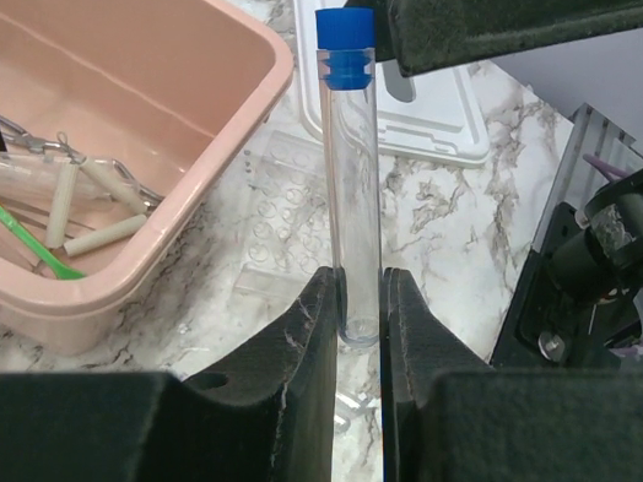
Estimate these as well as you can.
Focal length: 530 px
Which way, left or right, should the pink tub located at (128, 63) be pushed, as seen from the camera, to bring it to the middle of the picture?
right

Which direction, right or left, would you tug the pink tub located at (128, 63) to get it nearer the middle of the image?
right

